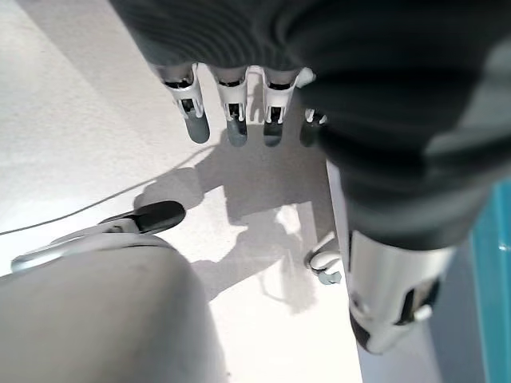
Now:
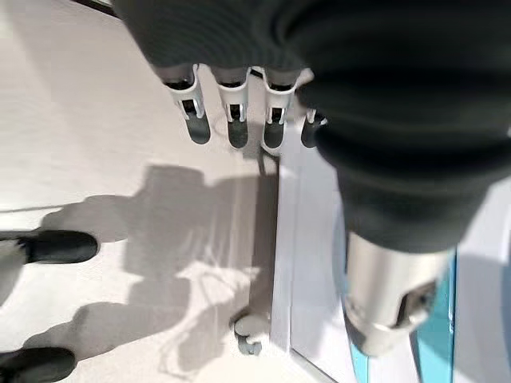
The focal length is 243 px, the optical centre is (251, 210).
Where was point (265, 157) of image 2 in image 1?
hidden
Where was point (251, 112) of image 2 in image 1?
hidden
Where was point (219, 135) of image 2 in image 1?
[252, 83]
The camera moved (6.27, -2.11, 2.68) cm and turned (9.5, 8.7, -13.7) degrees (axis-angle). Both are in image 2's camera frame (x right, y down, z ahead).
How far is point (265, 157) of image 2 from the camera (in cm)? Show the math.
In image 1: hidden, so can't triangulate
Estimated depth ≈ 84.9 cm
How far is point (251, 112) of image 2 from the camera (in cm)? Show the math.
In image 1: hidden, so can't triangulate
Estimated depth ≈ 83.4 cm
